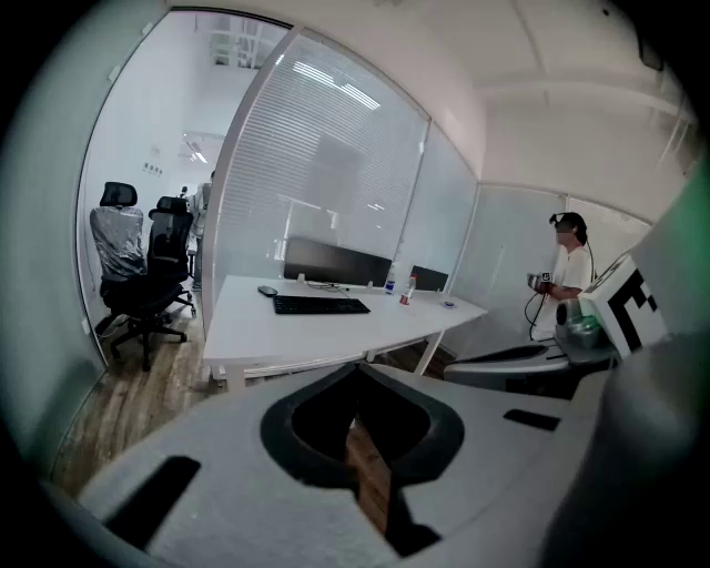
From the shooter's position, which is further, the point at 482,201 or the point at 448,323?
the point at 482,201

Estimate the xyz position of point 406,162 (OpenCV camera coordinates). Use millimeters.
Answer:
(404, -964, 1129)

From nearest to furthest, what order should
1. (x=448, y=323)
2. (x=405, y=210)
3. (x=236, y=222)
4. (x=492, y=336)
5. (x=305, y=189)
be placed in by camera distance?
(x=236, y=222)
(x=305, y=189)
(x=448, y=323)
(x=405, y=210)
(x=492, y=336)

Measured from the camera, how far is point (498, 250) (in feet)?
5.677

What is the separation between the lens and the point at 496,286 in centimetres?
174.2

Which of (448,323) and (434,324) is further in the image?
(448,323)

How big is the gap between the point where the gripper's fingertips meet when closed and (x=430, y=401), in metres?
0.059

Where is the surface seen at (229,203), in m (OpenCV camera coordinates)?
(-0.622, -0.395, 0.661)

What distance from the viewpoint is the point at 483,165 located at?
177.8 centimetres

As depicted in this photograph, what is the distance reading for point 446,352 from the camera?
2248 mm

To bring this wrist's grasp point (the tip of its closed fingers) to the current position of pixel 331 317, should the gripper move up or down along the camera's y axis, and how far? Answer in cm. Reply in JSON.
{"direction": "down", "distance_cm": 8.5}

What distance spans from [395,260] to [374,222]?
15.27 inches

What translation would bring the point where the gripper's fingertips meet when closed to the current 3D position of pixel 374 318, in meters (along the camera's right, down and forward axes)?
(0.080, 0.112, 0.660)

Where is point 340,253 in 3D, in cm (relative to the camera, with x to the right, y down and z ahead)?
(-9.9, -19.1, 104.2)

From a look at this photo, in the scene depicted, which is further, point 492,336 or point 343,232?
point 492,336

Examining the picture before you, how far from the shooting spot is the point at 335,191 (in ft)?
3.069

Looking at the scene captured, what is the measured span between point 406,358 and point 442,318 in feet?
3.311

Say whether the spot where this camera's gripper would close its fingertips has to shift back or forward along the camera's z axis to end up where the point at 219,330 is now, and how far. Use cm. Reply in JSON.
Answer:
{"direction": "forward", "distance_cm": 27.6}

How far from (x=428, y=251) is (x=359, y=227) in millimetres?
873

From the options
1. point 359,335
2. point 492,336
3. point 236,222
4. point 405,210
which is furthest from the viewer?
point 492,336

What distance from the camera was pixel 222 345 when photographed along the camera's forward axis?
34.2cm

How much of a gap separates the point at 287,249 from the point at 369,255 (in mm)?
570

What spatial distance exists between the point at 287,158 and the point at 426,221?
1.256 metres

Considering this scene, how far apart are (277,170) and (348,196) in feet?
1.473

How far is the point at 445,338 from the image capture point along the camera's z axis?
2206 mm

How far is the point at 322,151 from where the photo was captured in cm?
80.8

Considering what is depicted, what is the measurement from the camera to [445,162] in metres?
1.366
